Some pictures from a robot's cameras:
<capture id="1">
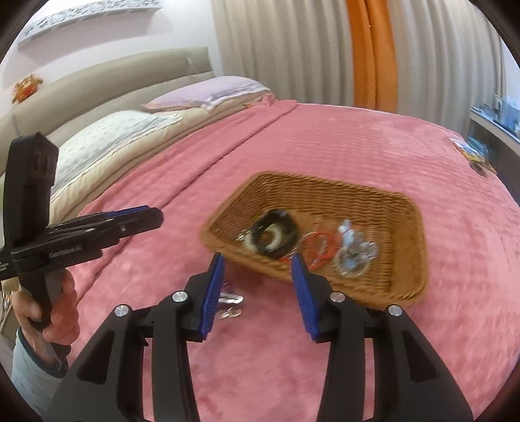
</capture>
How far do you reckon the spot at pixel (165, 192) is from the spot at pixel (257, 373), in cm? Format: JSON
{"value_cm": 42.7}
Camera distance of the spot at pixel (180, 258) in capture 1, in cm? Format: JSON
{"value_cm": 30.3}
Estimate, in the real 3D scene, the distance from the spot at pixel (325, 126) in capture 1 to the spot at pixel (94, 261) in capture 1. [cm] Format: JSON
{"value_cm": 87.7}
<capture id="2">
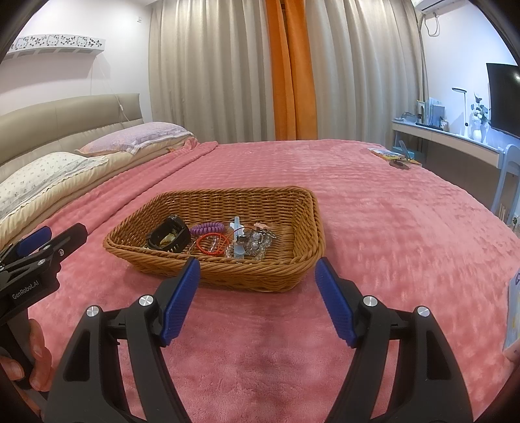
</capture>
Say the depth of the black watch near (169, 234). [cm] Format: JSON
{"value_cm": 28.5}
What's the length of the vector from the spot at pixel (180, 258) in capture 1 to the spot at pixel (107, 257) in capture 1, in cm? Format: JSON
{"value_cm": 17.1}
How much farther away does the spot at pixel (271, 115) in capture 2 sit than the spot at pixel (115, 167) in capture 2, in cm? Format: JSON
{"value_cm": 112.7}
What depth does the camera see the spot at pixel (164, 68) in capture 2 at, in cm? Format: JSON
{"value_cm": 163.9}
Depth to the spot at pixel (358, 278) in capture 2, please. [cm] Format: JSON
{"value_cm": 21.3}
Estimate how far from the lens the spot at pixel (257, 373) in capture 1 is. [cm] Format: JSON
{"value_cm": 16.0}
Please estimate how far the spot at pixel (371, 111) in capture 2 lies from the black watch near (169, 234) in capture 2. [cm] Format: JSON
{"value_cm": 213.2}
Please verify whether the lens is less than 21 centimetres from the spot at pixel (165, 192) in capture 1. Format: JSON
{"value": false}
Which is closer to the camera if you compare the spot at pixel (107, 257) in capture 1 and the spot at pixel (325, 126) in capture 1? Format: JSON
{"value": "spot at pixel (107, 257) in capture 1"}
